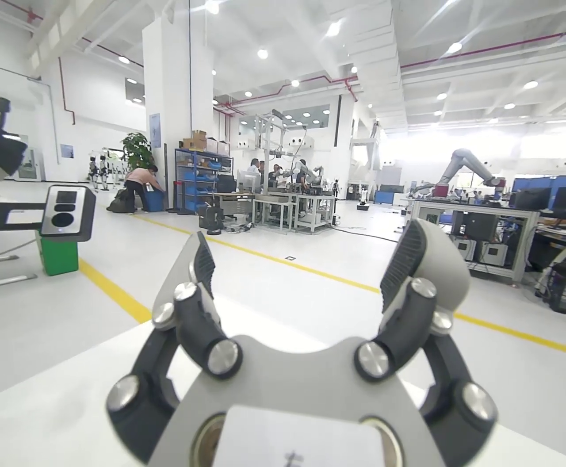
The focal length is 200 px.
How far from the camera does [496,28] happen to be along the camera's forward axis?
3731mm

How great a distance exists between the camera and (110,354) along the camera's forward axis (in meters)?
0.394

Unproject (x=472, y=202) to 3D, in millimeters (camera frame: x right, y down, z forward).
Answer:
(2431, -226, 2771)

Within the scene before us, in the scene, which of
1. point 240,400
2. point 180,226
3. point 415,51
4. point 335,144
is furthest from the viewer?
point 335,144

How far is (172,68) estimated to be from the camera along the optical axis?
14.713 ft

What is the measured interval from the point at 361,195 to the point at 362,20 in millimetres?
4455

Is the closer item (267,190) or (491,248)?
(491,248)

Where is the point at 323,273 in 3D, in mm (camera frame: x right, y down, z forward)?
(289, 673, 2428)

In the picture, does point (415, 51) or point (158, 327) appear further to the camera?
point (415, 51)

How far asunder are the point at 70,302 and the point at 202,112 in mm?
5021

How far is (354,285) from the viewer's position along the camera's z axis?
2.186 m

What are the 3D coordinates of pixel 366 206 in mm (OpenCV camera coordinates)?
(2255, -393, 6655)

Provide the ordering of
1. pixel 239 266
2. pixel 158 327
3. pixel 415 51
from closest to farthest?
pixel 158 327 → pixel 239 266 → pixel 415 51

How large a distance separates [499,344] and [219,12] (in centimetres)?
681.4

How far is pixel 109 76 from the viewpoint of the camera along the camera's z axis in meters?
5.460

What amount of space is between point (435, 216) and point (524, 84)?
503.1cm

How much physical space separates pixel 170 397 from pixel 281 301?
6.145 ft

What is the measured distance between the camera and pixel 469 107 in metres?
5.735

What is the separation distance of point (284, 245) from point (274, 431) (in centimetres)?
332.8

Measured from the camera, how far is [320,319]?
1599 millimetres

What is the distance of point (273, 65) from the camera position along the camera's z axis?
5472mm

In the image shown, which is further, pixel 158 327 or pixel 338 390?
pixel 158 327

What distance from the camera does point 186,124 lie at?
486.0cm
